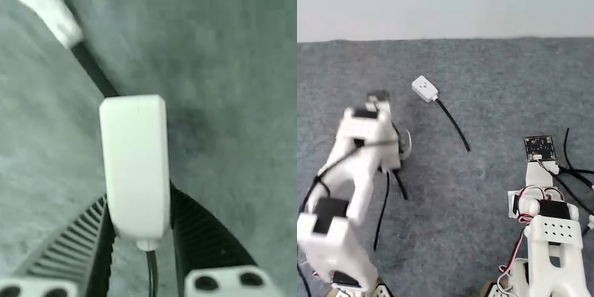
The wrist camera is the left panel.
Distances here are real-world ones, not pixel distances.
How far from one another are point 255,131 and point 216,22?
4.7 centimetres

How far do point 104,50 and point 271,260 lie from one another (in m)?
0.15

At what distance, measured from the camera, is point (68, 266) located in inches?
3.20

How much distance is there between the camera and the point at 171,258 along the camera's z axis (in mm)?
169

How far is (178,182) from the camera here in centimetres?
13.4

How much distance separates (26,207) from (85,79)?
82 millimetres

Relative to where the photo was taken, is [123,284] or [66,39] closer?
[66,39]

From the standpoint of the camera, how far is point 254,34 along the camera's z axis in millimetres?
95

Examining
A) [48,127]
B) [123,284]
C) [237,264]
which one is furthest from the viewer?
[123,284]

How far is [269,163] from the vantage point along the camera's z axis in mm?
126

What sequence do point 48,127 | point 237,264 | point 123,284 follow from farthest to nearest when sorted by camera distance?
point 123,284 → point 48,127 → point 237,264

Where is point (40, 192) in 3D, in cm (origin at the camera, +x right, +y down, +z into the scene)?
(-5.4, 2.2, 14.3)

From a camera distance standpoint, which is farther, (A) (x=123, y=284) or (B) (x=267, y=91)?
(A) (x=123, y=284)

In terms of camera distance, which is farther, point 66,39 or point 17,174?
point 17,174

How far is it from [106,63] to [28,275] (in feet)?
0.24

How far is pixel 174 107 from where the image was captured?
112mm

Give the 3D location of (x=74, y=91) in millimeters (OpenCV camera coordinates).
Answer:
(-29, -22, 110)

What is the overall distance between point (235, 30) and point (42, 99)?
7.7cm

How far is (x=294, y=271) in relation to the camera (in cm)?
17.3

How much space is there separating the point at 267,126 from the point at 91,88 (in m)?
0.07

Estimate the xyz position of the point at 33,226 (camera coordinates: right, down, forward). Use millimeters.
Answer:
(-64, 44, 158)

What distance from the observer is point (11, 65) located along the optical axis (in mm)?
105

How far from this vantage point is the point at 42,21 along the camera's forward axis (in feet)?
0.31
